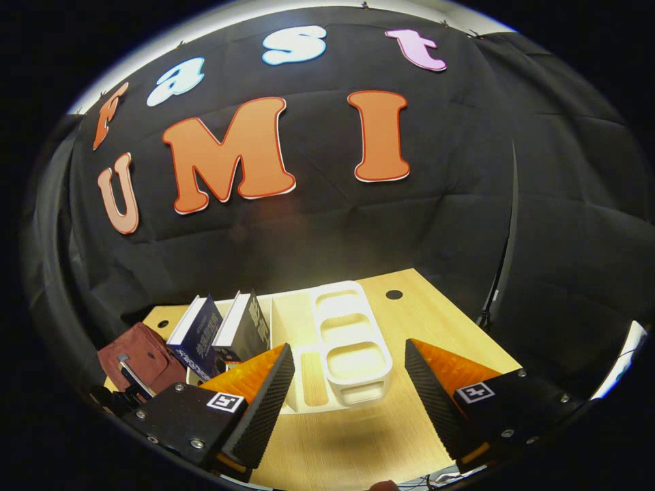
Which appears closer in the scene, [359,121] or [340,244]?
[359,121]

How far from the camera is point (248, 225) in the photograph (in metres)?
0.60

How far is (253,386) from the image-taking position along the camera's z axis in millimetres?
87

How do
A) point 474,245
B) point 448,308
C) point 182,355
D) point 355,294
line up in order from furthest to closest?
point 474,245
point 448,308
point 355,294
point 182,355

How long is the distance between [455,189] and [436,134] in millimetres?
211

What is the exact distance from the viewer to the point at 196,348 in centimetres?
25.1

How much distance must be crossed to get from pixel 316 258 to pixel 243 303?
37.8cm

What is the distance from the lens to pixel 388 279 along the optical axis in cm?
73.5

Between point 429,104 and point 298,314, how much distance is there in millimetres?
726

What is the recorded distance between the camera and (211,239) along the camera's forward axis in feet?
2.00

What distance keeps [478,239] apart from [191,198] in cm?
96.9

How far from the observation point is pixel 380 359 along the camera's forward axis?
0.28 m

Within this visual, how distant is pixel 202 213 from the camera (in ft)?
1.83

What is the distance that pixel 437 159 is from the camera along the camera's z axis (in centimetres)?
54.7

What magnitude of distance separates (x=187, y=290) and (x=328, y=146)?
721mm

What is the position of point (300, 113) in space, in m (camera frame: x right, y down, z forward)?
(-0.072, -0.372, 0.450)

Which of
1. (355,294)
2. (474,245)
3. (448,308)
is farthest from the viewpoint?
(474,245)

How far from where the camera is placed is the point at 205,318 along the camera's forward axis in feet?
1.02

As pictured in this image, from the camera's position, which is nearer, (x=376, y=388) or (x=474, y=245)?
(x=376, y=388)

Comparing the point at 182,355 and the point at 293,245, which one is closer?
the point at 182,355

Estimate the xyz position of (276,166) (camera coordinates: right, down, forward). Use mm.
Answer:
(-131, -230, 516)

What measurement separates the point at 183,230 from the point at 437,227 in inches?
32.15

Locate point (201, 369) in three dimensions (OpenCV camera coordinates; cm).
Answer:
(-19.7, 21.1, 24.3)
